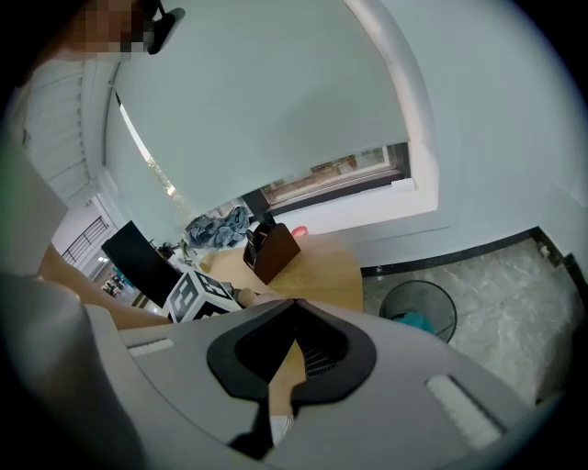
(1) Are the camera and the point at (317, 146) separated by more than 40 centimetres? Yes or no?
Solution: yes
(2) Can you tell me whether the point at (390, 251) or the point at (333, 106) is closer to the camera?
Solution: point at (333, 106)
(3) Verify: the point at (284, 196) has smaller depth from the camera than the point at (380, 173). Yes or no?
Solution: no
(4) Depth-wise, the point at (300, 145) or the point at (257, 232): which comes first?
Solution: point at (257, 232)
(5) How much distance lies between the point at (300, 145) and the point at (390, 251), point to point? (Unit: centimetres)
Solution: 62.2
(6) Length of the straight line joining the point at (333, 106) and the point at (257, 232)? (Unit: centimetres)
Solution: 54.1
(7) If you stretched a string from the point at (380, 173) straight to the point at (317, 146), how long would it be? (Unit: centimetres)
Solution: 42.7
